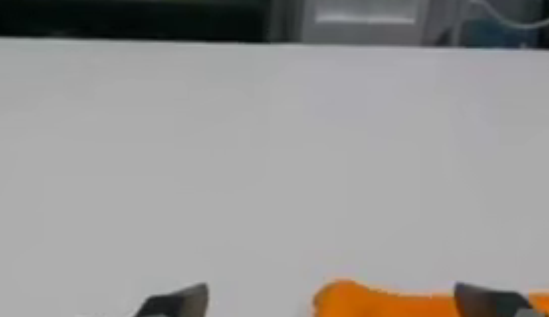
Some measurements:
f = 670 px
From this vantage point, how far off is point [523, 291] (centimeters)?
Roughly 28.8 centimeters.
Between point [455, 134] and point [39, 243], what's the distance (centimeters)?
Somewhere around 24.1 centimeters.
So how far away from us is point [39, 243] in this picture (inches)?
11.6 inches from the camera.
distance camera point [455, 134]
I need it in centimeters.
Roughly 39.8 centimeters from the viewpoint.
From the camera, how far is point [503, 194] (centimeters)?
Its depth is about 34.8 centimeters.
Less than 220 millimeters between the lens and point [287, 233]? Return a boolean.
false
